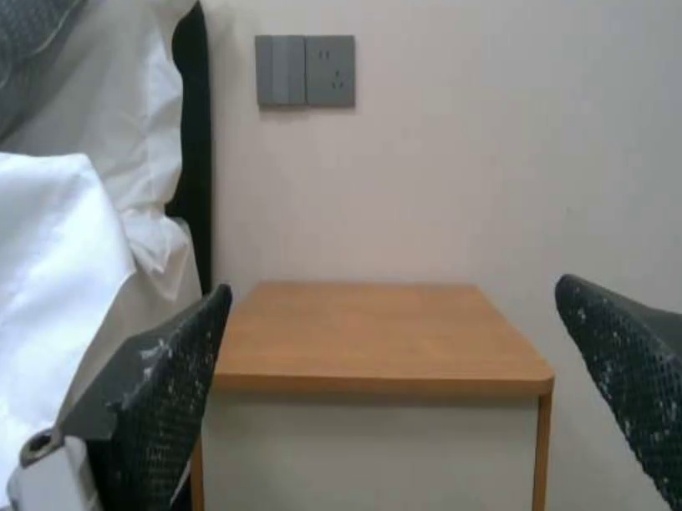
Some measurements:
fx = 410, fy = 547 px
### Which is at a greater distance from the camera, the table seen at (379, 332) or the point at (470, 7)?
point at (470, 7)

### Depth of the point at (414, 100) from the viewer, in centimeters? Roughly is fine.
69

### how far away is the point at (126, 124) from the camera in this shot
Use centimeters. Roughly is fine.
57

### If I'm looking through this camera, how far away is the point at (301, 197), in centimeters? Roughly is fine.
73

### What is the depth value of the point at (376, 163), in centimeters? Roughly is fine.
71

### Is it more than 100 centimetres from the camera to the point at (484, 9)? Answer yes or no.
no

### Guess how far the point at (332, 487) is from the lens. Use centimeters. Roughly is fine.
45

